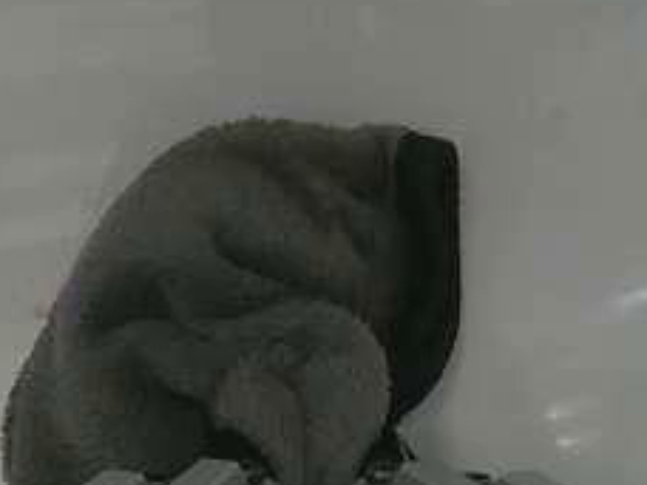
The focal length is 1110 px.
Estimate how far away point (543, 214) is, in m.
0.20
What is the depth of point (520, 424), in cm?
22.5
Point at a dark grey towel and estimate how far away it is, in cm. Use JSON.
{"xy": [256, 302], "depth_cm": 20.1}
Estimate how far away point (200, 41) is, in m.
0.19
